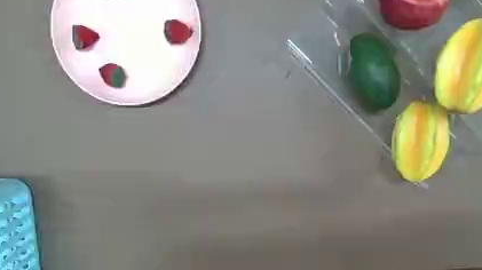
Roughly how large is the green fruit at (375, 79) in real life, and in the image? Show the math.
True span ≈ 9.8 cm
Edge pixels: (357, 35), (387, 108)
Span in the image = √((387 − 357)² + (108 − 35)²) = 79 px
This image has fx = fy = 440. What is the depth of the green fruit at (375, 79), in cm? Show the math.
Distance from the camera = focal length × true span / span in the image = 440 × 9.8 / 79 = 54.6 cm
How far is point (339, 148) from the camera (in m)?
0.637
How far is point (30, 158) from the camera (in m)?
0.632
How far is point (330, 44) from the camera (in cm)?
61.2
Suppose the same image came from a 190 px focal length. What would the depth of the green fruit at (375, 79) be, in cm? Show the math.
Distance from the camera = focal length × true span / span in the image = 190 × 9.8 / 79 = 23.6 cm
